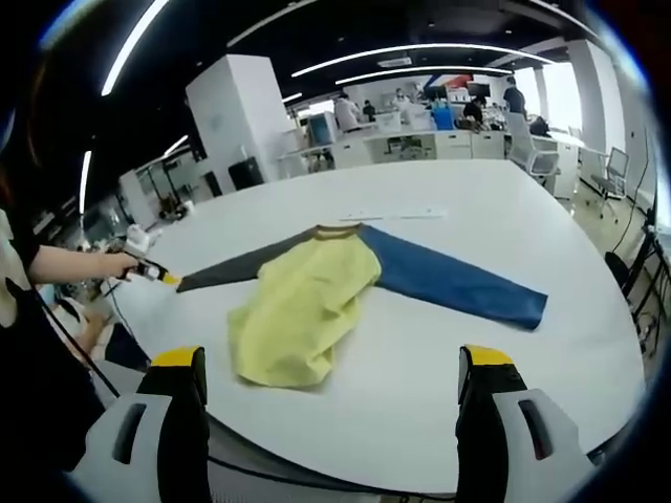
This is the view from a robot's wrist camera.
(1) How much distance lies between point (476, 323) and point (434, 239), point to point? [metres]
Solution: 0.233 m
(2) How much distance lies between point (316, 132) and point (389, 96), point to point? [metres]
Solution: 4.255 m
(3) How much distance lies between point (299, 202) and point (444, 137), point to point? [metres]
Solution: 1.875 m
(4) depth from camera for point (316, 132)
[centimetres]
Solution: 233.9 cm
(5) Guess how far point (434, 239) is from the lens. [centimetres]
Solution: 45.3 cm
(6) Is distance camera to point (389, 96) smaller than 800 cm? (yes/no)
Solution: yes
